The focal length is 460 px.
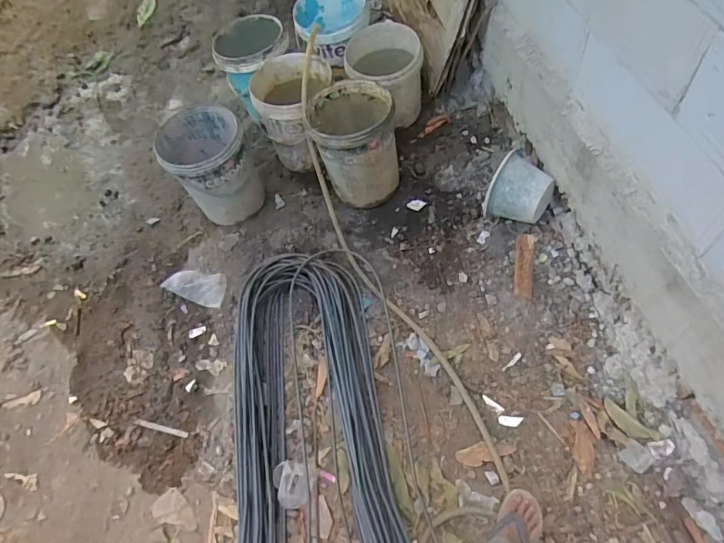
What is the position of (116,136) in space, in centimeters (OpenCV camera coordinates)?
(-115.8, -63.6, 219.5)

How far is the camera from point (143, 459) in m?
1.441

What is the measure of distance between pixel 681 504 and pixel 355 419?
0.847 metres

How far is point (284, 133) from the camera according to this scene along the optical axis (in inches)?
67.58

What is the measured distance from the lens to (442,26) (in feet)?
5.828

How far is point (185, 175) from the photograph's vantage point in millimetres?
1583

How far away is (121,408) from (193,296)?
0.438 meters

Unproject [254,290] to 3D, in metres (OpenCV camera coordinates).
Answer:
(-0.350, 0.061, 1.501)

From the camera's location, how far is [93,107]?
7.552ft

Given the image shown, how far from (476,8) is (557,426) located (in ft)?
4.620

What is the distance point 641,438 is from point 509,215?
2.405ft

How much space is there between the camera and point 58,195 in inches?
81.14

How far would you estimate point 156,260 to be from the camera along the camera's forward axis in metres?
1.819

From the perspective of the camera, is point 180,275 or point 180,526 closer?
point 180,526

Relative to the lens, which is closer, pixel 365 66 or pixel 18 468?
pixel 18 468

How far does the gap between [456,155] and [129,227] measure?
135.6cm

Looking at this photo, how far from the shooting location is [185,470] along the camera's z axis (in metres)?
1.422

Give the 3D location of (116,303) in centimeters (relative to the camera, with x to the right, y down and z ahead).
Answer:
(-92.3, 12.1, 175.1)

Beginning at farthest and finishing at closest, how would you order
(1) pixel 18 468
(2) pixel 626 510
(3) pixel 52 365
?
(3) pixel 52 365
(1) pixel 18 468
(2) pixel 626 510

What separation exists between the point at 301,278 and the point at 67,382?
882 millimetres

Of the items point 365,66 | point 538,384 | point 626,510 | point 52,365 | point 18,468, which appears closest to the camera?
point 626,510

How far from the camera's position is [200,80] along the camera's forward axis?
226.2 cm

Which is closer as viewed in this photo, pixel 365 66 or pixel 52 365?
pixel 52 365
